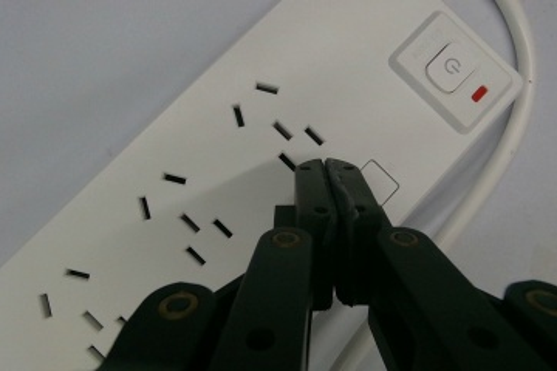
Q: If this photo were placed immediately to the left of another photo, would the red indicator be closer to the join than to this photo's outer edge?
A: yes
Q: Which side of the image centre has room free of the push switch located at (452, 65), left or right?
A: left
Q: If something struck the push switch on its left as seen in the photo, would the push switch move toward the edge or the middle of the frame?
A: the edge
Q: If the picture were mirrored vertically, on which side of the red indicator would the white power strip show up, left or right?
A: left
